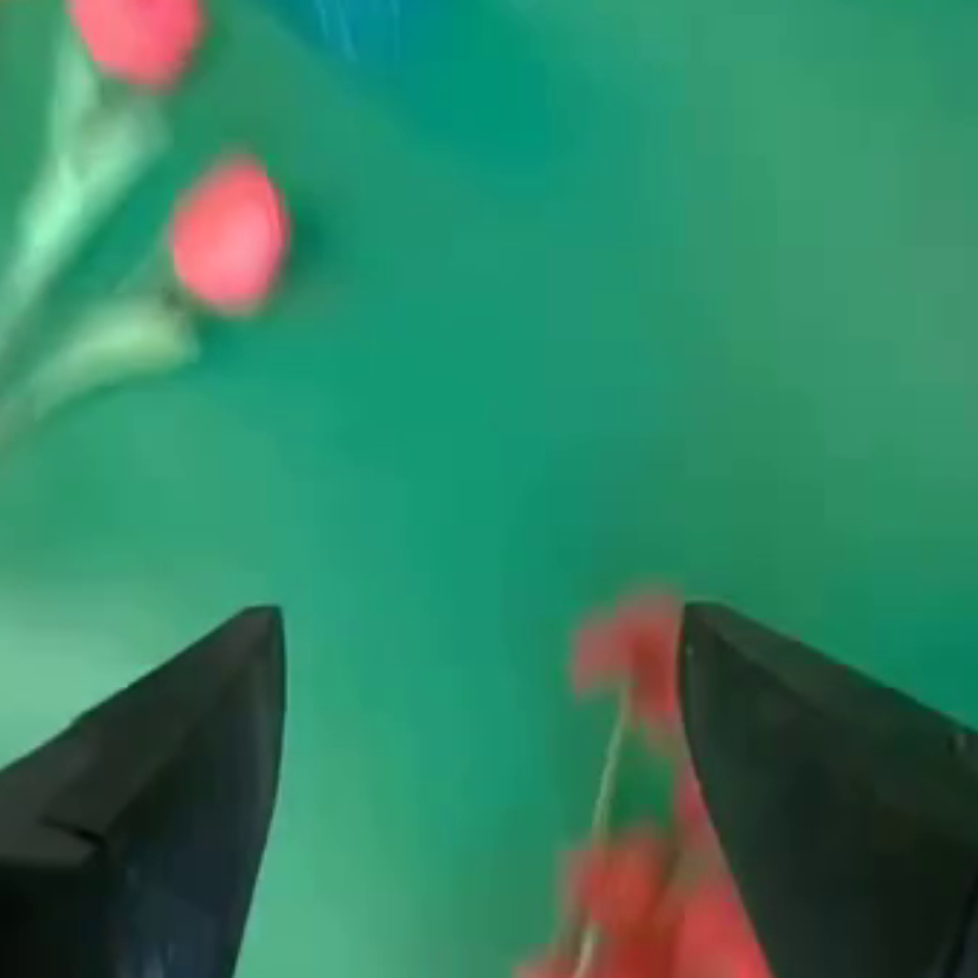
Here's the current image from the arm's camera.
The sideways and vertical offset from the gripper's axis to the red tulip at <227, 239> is 7.0 cm left and 2.2 cm up.
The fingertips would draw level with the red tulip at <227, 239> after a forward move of 23.3 cm.
